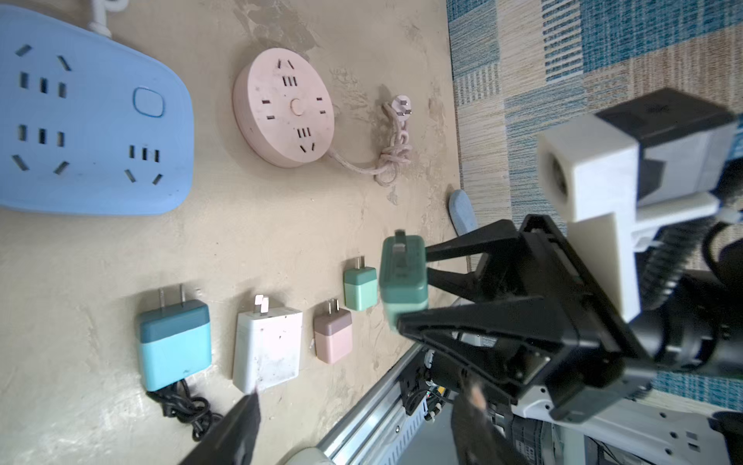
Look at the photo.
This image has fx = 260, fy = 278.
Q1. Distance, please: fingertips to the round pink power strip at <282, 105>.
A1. The Euclidean distance from the gripper fingertips to the round pink power strip at <282, 105> is 22.2 cm.

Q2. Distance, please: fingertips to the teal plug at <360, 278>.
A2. The Euclidean distance from the gripper fingertips to the teal plug at <360, 278> is 22.6 cm.

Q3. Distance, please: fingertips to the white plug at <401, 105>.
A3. The Euclidean distance from the gripper fingertips to the white plug at <401, 105> is 39.1 cm.

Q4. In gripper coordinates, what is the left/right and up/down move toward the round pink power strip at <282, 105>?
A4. Aligning the claw with the round pink power strip at <282, 105> in the tool frame takes 7.0 cm left and 7.3 cm up.

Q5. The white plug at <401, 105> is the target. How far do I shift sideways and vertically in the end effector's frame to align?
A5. In the gripper's frame, pointing the fingers straight at the white plug at <401, 105> calls for a shift of 6.6 cm right and 6.2 cm up.

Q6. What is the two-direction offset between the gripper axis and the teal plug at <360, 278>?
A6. The in-plane displacement from the gripper axis to the teal plug at <360, 278> amounts to 0.1 cm right and 11.1 cm down.

